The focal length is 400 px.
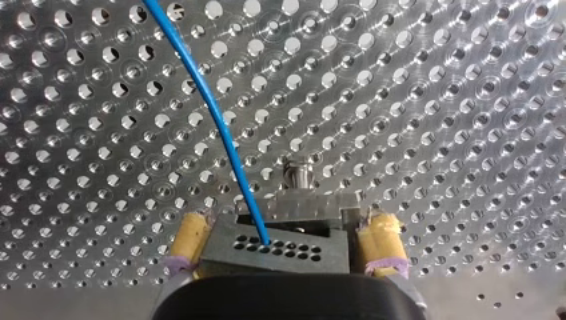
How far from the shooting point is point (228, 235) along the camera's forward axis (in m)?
0.134

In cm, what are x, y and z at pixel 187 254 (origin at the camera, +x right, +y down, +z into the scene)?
(-3.1, 2.7, 13.0)

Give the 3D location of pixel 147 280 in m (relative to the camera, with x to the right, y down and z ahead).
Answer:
(-0.109, 0.087, 0.320)

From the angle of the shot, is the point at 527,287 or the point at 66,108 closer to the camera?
the point at 66,108

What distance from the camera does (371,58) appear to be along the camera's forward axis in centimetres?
23.0

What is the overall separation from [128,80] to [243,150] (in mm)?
80

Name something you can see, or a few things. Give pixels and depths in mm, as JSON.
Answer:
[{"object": "dark connector", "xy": [267, 256], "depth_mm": 124}, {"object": "grey metal fitting", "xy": [303, 203], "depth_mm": 147}]

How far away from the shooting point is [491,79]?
235 millimetres

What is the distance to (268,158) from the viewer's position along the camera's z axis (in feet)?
0.865

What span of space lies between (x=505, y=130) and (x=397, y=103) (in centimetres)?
7.1

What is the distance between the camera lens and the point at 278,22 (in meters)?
0.221

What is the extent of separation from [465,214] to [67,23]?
0.278 m

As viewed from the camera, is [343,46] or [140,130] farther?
[140,130]

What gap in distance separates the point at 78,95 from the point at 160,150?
0.058 meters

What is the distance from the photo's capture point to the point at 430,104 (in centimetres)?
24.3

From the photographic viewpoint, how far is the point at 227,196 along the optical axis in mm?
281

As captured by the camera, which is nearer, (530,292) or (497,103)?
(497,103)

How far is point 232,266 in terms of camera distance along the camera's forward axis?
12.2 centimetres
